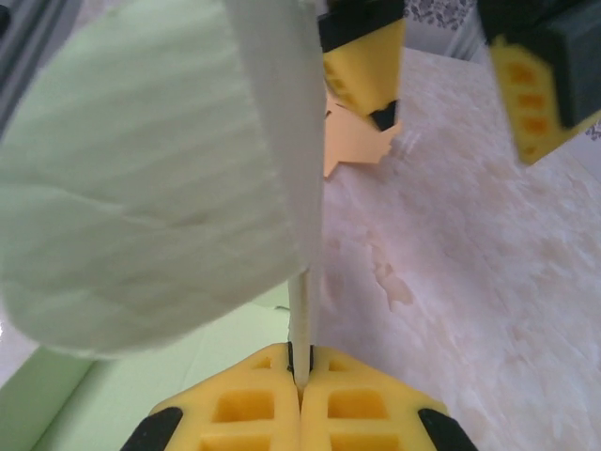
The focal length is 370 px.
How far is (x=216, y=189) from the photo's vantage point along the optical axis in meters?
0.05

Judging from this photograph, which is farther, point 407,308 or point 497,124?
point 497,124

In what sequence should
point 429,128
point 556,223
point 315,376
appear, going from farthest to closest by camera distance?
point 429,128 → point 556,223 → point 315,376

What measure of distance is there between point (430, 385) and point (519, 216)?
0.864 ft

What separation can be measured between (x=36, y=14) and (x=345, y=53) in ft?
1.40

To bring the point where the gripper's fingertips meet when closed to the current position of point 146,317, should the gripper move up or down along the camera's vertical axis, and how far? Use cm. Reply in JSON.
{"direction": "up", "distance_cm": 2.3}

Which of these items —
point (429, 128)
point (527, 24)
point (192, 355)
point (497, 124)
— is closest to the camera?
point (527, 24)

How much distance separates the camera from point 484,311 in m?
0.30

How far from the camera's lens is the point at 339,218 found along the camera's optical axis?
13.02 inches

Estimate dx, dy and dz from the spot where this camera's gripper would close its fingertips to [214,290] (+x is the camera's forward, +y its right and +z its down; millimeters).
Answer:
(-40, -13, -27)

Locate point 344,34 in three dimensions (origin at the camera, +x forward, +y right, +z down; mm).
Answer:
(197, 23, -105)

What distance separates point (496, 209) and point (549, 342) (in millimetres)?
160

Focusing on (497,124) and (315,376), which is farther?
(497,124)

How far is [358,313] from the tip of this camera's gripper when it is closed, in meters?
0.18

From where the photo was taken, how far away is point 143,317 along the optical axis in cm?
5.1

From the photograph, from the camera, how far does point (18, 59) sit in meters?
0.36

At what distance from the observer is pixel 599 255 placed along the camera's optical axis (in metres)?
0.41

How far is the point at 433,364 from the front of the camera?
259mm

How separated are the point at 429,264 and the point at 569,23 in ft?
0.80

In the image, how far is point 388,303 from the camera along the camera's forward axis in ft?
0.93

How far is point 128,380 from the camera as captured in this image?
194mm

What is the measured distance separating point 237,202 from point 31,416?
0.18m

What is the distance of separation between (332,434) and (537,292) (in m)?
0.36

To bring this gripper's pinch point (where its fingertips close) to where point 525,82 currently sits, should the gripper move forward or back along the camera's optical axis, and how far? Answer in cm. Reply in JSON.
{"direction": "forward", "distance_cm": 2.5}

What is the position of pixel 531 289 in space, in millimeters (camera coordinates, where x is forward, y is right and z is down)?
(340, 214, 56)

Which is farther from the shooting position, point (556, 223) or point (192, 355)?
point (556, 223)

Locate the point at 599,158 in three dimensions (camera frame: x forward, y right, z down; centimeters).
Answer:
(53.8, 44.0, -10.5)
